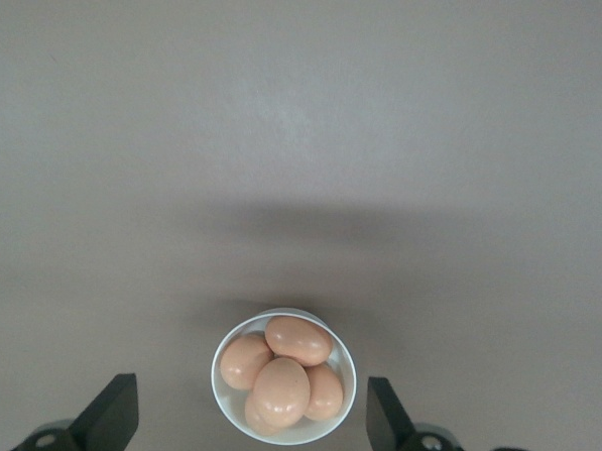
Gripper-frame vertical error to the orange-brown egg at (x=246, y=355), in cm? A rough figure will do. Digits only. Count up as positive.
-5

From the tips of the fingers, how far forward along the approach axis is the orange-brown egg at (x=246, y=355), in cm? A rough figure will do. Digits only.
15

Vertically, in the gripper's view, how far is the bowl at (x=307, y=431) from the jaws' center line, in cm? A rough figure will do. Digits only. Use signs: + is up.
-12

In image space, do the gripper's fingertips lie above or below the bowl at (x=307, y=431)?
above

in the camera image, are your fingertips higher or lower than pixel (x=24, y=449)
higher

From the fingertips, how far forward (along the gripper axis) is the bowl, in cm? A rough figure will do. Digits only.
15

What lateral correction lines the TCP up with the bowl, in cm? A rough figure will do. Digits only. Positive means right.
3

